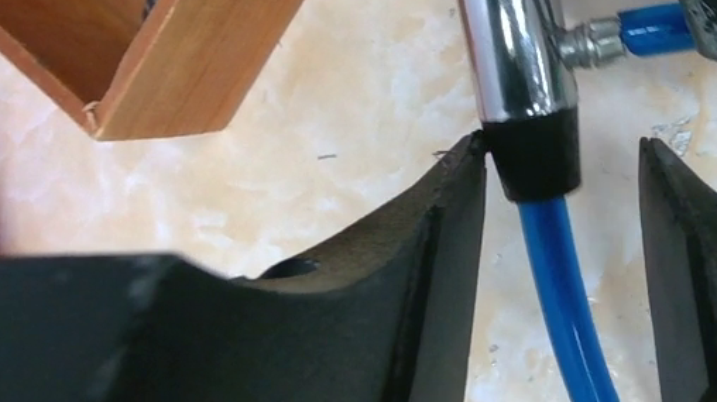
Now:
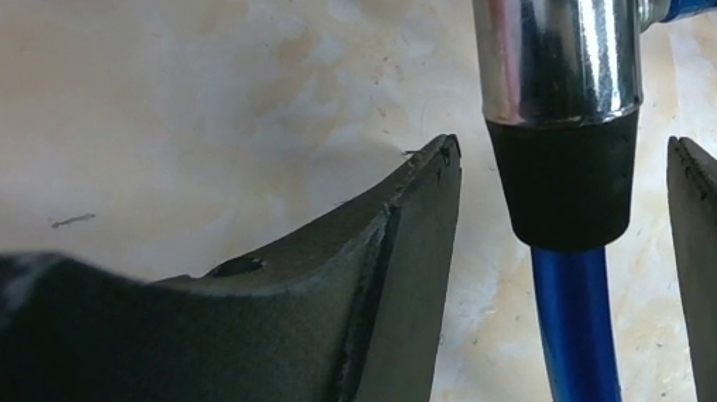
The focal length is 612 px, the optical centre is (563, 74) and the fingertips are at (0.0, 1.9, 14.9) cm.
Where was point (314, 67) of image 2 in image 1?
[463, 68]
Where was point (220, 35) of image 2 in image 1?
[407, 42]
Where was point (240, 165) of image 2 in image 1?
[412, 136]
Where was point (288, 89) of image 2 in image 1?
[445, 84]
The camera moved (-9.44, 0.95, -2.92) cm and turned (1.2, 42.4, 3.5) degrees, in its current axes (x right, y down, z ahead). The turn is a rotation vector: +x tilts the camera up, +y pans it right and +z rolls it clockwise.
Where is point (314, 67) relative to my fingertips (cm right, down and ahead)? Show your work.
Match in image 1: (463, 68)
Lens distortion: small
Corrected for the turn = (463, 68) rotated by (-1.2, -42.4, -3.5) degrees = (-211, 112)
Parallax in x = -211 - 314 = -525 px
Pixels from centre = -211 - 563 = -774 px
Depth = (focal length × move right - pixels from centre × move ahead) / parallax = (612 × (-9.44) - (-774) × (-2.92)) / (-525) = (-5777.28 - 2260.08) / (-525) = -8037.36 / (-525) = 15.3 cm
Right of the camera = (x - centre x) × depth / focal length = (314 - 563) × 15.3 / 612 = -6.2 cm
Down from the camera = (y - centre y) × depth / focal length = (67 - 74) × 15.3 / 612 = -0.2 cm
Offset = (right, down, depth) - fingertips = (-6.2, -0.2, 15.3) - (0.0, 1.9, 14.9) = (-6.2, -2.1, 0.4) cm
Would the fingertips close on that exact spot? no
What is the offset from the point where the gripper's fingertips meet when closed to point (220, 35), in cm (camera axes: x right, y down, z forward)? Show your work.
Match in image 1: (407, 42)
Lens distortion: small
Corrected for the turn = (407, 42) rotated by (-1.2, -42.4, -3.5) degrees = (-371, 75)
Parallax in x = -371 - 220 = -591 px
Pixels from centre = -371 - 563 = -934 px
Depth = (focal length × move right - pixels from centre × move ahead) / parallax = (612 × (-9.44) - (-934) × (-2.92)) / (-591) = (-5777.28 - 2727.28) / (-591) = -8504.56 / (-591) = 14.4 cm
Right of the camera = (x - centre x) × depth / focal length = (220 - 563) × 14.4 / 612 = -8.1 cm
Down from the camera = (y - centre y) × depth / focal length = (35 - 74) × 14.4 / 612 = -0.9 cm
Offset = (right, down, depth) - fingertips = (-8.1, -0.9, 14.4) - (0.0, 1.9, 14.9) = (-8.1, -2.8, -0.5) cm
Would the fingertips close on that exact spot? no
